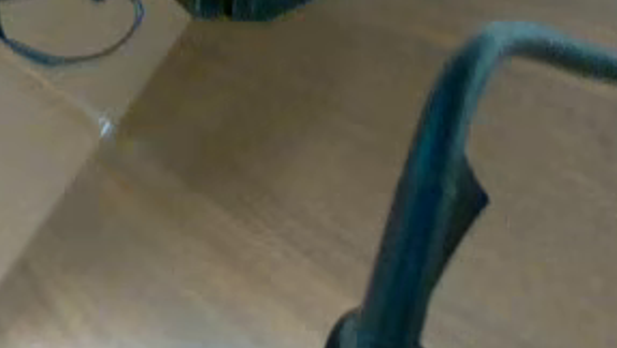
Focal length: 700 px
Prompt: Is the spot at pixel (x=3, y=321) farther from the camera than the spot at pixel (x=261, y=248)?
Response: yes

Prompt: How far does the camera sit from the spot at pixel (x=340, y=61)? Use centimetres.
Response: The spot at pixel (x=340, y=61) sits about 82.1 cm away.

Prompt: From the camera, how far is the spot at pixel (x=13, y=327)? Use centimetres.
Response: Maybe 91.4 cm.

